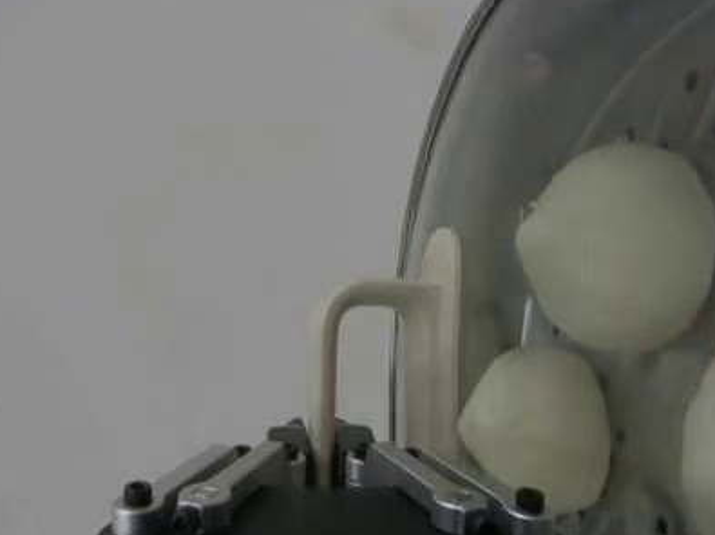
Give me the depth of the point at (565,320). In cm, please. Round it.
24
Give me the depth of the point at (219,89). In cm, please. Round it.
51
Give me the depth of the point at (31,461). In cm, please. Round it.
43
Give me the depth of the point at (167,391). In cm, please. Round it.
46
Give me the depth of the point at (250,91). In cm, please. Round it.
52
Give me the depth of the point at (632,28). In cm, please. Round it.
23
